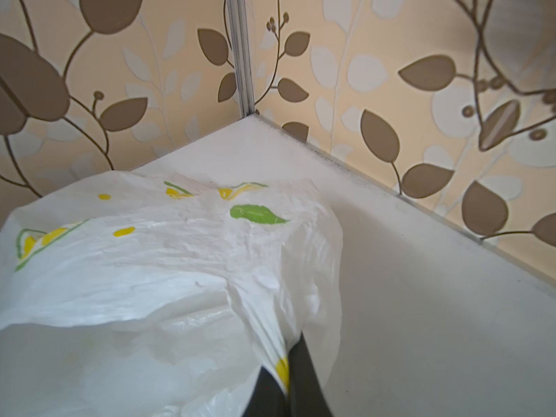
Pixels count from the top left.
| the spot at pixel (x=276, y=354) camera distance | 3.0 in |
| depth of the spot at pixel (x=306, y=70) | 20.8 in |
| the spot at pixel (x=510, y=113) range from camera | 12.4 in |
| the spot at pixel (x=546, y=236) camera depth | 14.0 in |
| the spot at pixel (x=70, y=57) z distance from camera | 17.1 in |
| est. distance the spot at pixel (x=510, y=113) to the spot at pixel (x=306, y=70) | 15.0 in |
| distance from camera to the spot at pixel (x=420, y=167) | 17.6 in |
| depth at the spot at pixel (x=218, y=23) | 22.8 in |
